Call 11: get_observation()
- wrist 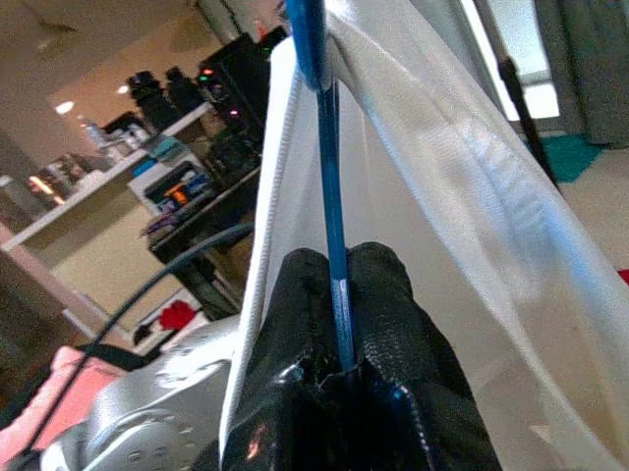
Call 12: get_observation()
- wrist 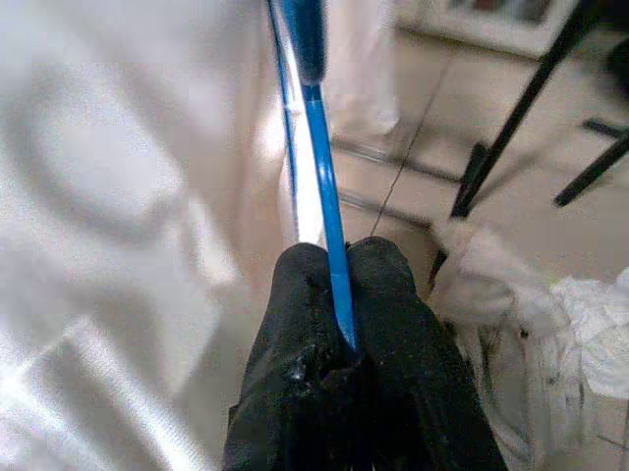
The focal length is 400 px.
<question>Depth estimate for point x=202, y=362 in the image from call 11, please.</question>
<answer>22.8 cm</answer>
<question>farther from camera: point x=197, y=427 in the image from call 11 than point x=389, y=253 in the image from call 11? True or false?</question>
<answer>true</answer>
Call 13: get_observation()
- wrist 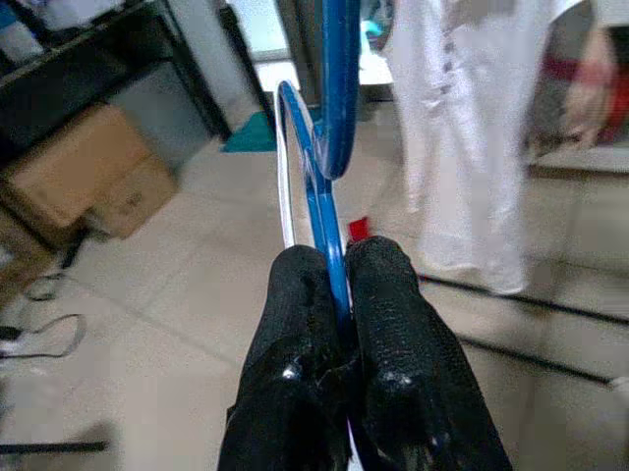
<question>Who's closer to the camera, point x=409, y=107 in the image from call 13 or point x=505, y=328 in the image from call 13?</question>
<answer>point x=409, y=107 in the image from call 13</answer>
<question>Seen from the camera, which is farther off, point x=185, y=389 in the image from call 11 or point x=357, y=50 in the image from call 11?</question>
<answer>point x=185, y=389 in the image from call 11</answer>
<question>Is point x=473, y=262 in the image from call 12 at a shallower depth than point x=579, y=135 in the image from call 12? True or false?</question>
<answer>true</answer>
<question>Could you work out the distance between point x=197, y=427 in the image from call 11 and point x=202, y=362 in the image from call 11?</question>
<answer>3.5 cm</answer>
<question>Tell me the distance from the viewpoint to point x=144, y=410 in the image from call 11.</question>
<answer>20.9 cm</answer>
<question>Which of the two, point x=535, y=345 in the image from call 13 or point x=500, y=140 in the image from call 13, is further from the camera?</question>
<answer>point x=535, y=345 in the image from call 13</answer>
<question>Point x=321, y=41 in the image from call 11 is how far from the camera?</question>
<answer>7.9 cm</answer>
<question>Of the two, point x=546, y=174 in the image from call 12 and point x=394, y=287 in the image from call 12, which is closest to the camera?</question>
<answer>point x=394, y=287 in the image from call 12</answer>
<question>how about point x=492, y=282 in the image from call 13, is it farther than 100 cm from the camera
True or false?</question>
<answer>false</answer>
